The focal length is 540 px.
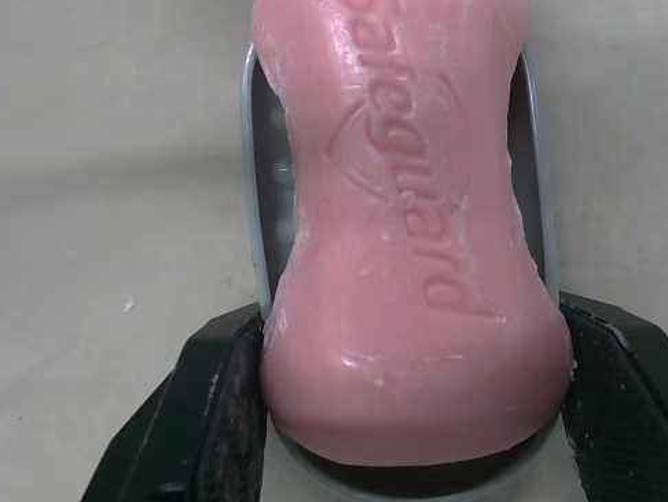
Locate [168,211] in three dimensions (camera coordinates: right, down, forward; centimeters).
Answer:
(-3.3, -0.8, 11.0)

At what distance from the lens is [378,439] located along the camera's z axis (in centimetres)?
7.3

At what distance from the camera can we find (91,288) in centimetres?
10.7

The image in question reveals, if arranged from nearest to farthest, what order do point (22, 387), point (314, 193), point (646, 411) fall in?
point (646, 411) → point (314, 193) → point (22, 387)

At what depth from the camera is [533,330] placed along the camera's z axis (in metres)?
0.075

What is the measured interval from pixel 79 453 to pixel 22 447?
1.1 centimetres

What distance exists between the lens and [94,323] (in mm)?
106

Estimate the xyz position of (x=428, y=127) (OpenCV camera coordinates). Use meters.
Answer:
(0.014, -0.018, 0.079)

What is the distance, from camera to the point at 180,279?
106 millimetres

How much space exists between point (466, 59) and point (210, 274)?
0.198 feet

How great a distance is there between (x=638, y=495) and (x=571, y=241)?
50mm

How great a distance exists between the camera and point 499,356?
0.238ft

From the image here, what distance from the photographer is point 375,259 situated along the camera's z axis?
0.251 ft

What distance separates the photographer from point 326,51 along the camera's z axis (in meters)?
0.082

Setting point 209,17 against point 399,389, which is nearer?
point 399,389

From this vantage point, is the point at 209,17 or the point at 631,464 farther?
the point at 209,17

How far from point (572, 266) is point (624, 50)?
5.1cm

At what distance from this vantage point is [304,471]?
9.0 cm

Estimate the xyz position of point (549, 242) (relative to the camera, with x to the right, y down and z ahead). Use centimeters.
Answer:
(4.1, -0.2, 10.1)

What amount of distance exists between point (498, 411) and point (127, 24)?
0.111 metres

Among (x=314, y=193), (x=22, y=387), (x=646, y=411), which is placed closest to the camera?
(x=646, y=411)
